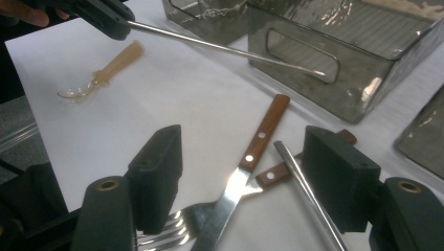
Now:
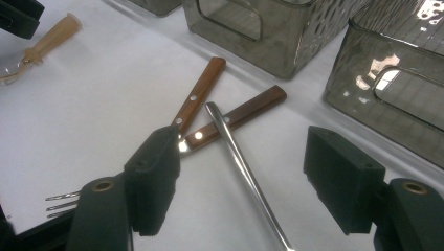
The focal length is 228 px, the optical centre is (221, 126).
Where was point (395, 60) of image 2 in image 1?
out of view
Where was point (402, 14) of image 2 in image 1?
out of view
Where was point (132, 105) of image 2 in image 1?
[197, 135]
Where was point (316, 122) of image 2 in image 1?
[389, 172]
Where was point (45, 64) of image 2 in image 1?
[111, 86]
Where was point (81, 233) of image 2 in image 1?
on the gripper
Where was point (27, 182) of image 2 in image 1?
hidden
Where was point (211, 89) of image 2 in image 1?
[276, 127]
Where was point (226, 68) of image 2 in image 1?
[289, 106]
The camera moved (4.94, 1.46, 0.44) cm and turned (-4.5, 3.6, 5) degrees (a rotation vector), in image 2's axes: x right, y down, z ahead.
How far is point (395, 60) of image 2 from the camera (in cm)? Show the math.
Match in image 1: out of view, so can't triangulate
Depth by eye ≈ 13.7 cm
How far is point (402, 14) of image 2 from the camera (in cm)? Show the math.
Match in image 1: out of view, so can't triangulate
Depth by eye ≈ 25.4 cm
